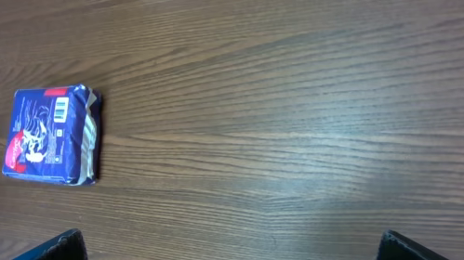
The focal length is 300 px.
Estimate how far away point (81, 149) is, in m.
0.393
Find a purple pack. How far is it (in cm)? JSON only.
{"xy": [51, 151], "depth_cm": 38.9}
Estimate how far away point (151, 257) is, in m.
0.387
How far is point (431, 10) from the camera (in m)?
0.319
